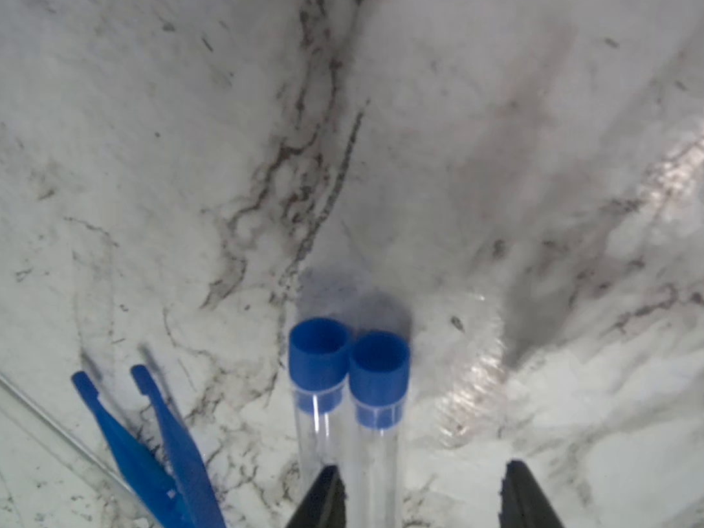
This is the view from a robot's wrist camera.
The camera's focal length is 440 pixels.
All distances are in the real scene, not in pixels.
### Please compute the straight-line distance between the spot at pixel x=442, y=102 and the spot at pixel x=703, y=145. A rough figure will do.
about 5 cm

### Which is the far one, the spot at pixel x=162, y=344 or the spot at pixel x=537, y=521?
the spot at pixel x=162, y=344

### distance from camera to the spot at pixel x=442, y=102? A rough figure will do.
about 8 cm

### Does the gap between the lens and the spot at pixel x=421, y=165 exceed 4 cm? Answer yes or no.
yes

